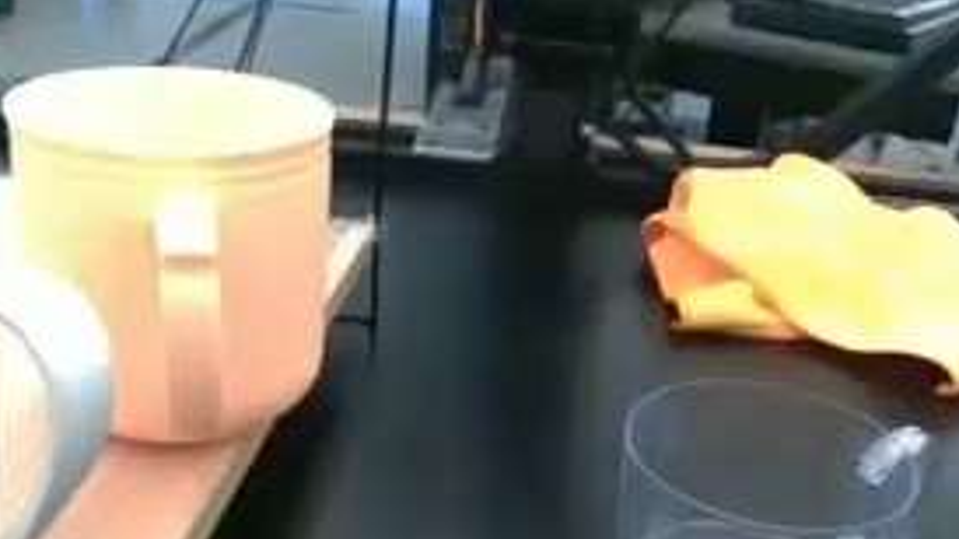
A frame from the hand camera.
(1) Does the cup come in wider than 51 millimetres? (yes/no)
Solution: yes
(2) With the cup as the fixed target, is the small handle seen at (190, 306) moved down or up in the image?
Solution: up
